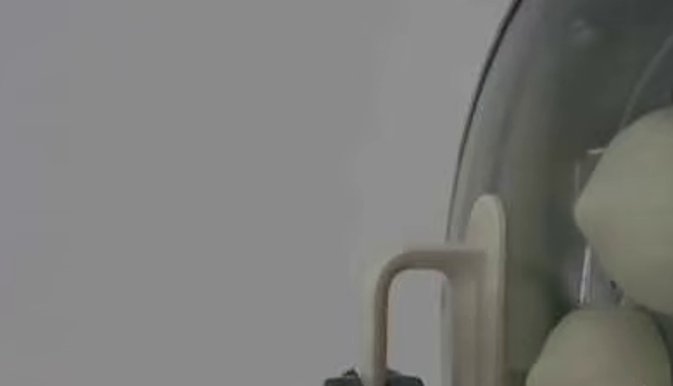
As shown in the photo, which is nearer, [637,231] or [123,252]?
[637,231]

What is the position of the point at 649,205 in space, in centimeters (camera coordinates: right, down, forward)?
(11.1, 0.5, 19.9)

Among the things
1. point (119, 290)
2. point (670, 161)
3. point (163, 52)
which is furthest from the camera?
point (163, 52)

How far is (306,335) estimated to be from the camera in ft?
1.651

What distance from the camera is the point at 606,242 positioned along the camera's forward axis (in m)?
0.216

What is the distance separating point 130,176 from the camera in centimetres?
51.6

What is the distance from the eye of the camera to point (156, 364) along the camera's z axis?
1.599ft

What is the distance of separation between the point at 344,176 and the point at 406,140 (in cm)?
6.7

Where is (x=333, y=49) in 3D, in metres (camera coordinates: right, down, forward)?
(-0.002, -0.133, 0.550)

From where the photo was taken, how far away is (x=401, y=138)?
1.759 feet

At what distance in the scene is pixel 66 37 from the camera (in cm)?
52.9

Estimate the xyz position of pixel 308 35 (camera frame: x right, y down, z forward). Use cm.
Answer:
(-2.6, -14.6, 55.2)

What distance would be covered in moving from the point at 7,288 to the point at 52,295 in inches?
1.45

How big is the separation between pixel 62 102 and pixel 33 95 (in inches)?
1.00

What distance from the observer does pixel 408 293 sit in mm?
514

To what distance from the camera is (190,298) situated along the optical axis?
0.502m

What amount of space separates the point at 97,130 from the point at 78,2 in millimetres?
120

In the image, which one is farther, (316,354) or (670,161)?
(316,354)

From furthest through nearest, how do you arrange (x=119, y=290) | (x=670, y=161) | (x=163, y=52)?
(x=163, y=52), (x=119, y=290), (x=670, y=161)

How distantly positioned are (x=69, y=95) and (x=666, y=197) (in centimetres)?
48.6

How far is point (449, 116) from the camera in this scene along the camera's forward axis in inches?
21.27

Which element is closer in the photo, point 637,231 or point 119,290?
point 637,231

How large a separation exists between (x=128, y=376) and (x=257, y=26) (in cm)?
33.8
